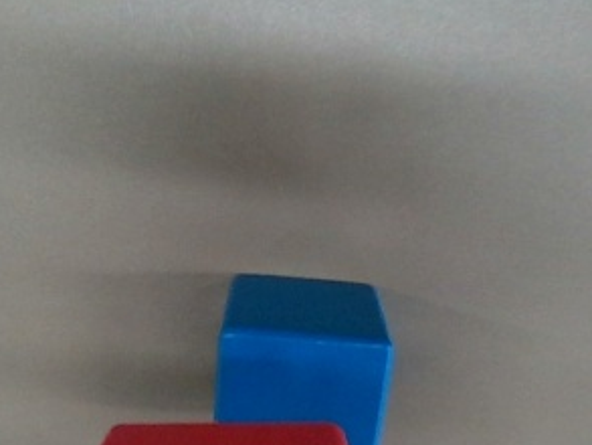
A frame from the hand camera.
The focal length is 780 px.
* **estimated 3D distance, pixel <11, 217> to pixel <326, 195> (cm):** 10.4
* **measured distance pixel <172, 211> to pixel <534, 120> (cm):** 11.8
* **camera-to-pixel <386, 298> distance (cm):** 26.6
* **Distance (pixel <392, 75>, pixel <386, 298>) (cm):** 7.3
